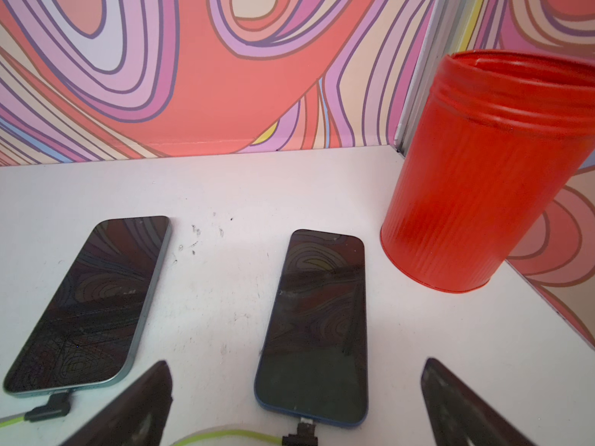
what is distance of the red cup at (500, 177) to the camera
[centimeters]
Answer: Maybe 16.1 cm.
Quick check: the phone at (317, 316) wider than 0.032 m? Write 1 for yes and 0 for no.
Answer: 1
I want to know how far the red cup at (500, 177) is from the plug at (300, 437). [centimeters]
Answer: It's about 18.8 cm.
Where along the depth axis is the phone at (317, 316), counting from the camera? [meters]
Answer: About 0.194 m from the camera.
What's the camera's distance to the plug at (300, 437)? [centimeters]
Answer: The camera is 14.5 cm from the plug at (300, 437).
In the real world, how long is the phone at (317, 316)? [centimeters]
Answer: I'd say 14.9 cm.
